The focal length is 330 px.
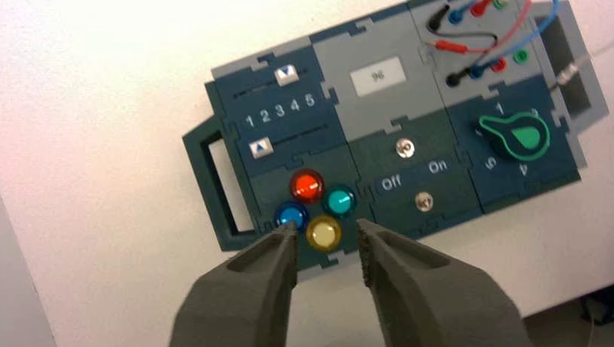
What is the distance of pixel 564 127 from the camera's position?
30.8 centimetres

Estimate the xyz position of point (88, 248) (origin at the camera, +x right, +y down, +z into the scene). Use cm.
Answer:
(-26.9, 9.3, 39.5)

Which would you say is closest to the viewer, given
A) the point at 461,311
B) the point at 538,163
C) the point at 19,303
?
the point at 461,311

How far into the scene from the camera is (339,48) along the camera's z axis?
311mm

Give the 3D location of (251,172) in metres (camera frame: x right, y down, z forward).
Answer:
(-0.053, -0.001, 0.308)

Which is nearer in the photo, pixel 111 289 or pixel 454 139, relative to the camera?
pixel 454 139

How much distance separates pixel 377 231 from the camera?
0.395 feet

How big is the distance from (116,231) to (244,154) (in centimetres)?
21.5

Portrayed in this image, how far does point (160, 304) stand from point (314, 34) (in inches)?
14.09

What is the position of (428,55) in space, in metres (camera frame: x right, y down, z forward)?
(0.116, -0.114, 0.311)

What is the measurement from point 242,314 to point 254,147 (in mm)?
234

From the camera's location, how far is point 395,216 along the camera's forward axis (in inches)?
12.12

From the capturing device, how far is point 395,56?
31.1 centimetres

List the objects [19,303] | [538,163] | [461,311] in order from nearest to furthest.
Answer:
[461,311]
[538,163]
[19,303]

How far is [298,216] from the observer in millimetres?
300

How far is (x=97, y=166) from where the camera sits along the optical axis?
39.7 cm

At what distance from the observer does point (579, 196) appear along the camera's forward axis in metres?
0.40

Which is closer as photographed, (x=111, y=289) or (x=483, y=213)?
(x=483, y=213)

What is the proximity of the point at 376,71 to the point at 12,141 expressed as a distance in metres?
0.44

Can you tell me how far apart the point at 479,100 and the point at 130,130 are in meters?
0.39

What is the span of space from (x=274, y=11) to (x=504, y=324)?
412 mm

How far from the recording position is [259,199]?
12.11 inches

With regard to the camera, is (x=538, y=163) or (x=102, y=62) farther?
(x=102, y=62)
